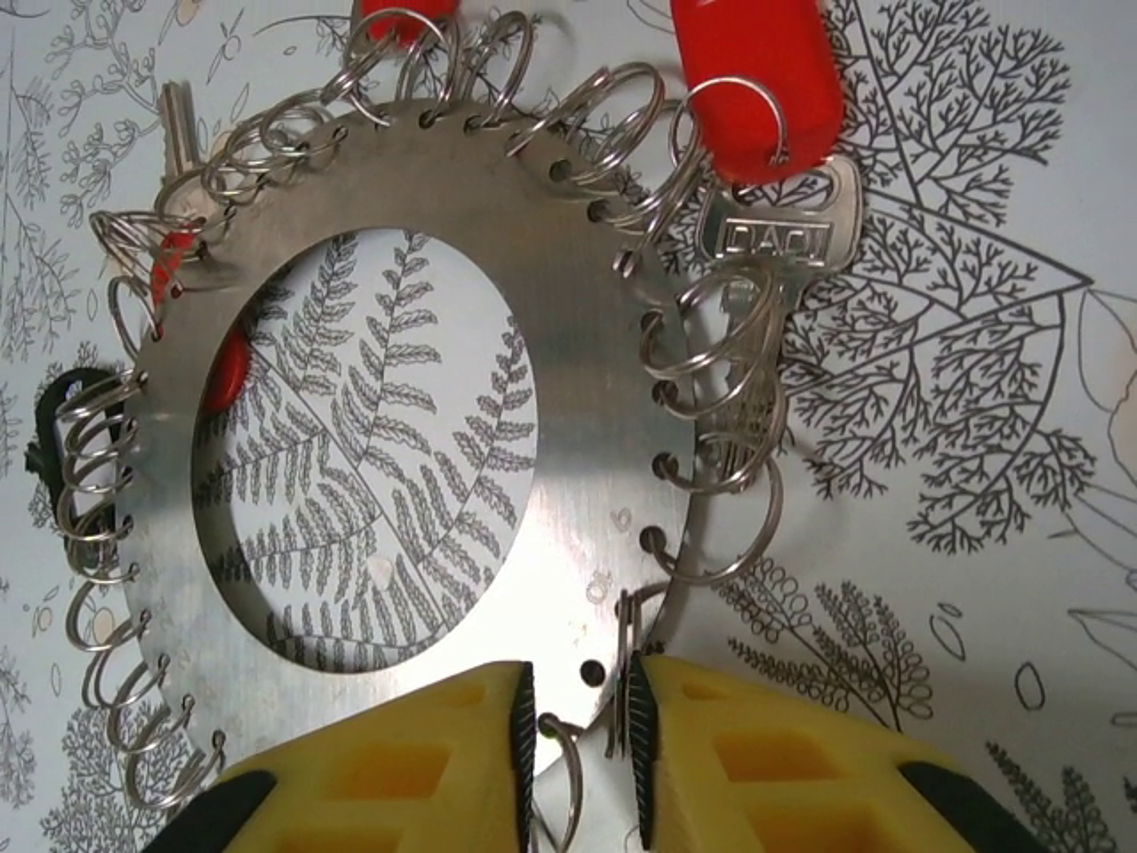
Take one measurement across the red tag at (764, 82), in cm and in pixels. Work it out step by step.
True size ≈ 2.2 cm
Edge pixels: (690, 98), (836, 67)
Apparent size = √((836 - 690)² + (98 - 67)²) = 149 px
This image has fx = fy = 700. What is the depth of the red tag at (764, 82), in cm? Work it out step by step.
Distance = focal length × true size / apparent size = 700 × 2.2 / 149 = 10.3 cm
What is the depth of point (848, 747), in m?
0.07
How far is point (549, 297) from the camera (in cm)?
11.9
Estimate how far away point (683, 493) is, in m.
0.11
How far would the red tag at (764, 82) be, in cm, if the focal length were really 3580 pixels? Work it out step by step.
Distance = focal length × true size / apparent size = 3580 × 2.2 / 149 = 52.9 cm
